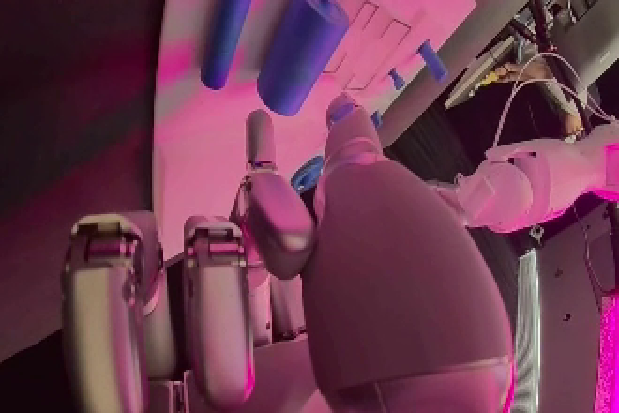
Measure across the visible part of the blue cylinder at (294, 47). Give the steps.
Physical size ≈ 3.0 cm
Endpoints: (273, 37), (325, 63)
Size in pixels = sqrt((325 - 273)^2 + (63 - 37)^2) = 58 px
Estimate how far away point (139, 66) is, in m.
0.098
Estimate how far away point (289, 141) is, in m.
0.277
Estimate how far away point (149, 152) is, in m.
0.145
